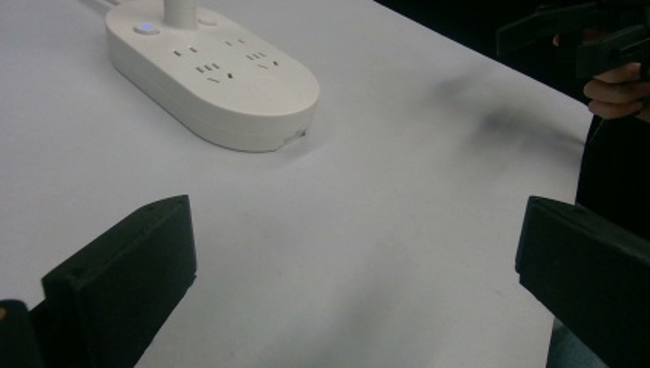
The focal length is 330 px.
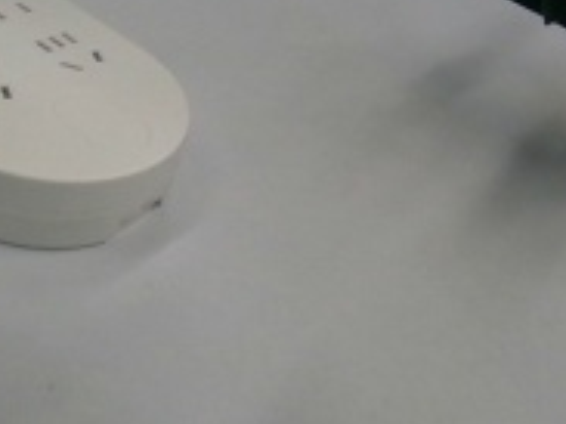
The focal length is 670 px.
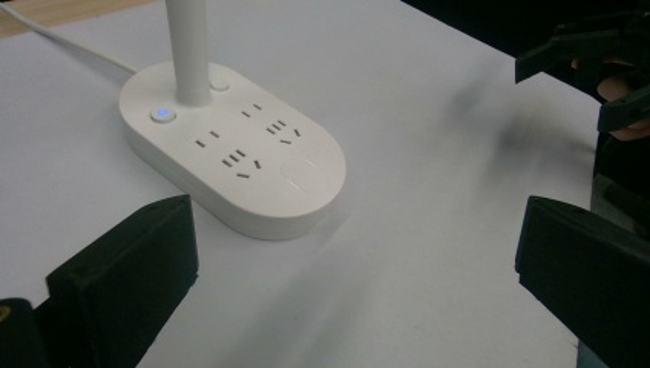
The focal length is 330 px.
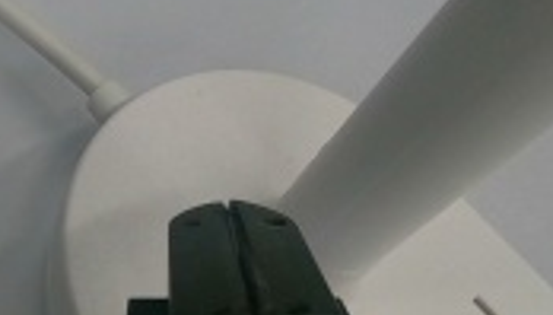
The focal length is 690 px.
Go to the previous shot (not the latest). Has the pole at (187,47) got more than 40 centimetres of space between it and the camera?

nope

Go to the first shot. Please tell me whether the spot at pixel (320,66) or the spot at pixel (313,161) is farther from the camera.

the spot at pixel (320,66)

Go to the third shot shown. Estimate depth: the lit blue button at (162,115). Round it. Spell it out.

twenty-three centimetres

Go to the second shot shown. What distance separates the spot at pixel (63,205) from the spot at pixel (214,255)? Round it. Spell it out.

six centimetres

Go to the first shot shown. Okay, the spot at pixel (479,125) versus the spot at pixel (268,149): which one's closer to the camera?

the spot at pixel (268,149)

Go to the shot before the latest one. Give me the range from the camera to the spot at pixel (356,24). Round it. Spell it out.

forty-four centimetres

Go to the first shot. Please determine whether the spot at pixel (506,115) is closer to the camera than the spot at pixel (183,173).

nope

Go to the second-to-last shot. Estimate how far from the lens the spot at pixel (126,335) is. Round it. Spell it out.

six centimetres

